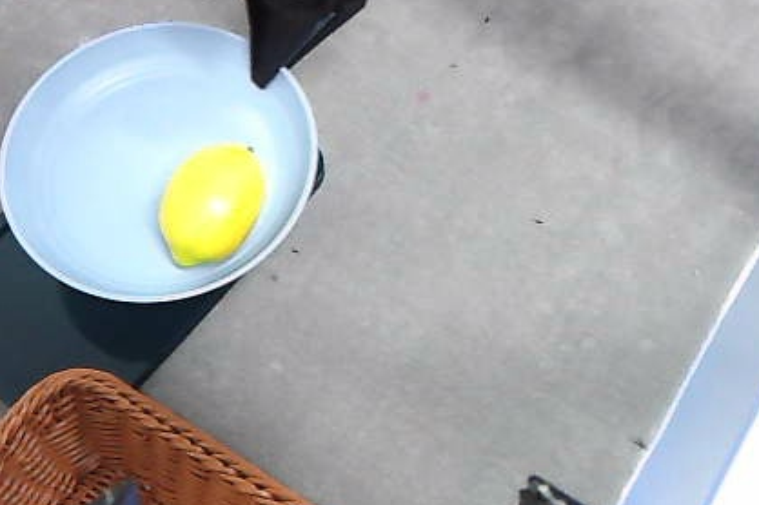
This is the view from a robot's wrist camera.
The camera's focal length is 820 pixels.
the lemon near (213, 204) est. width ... 72 mm.
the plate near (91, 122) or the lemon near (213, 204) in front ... The lemon.
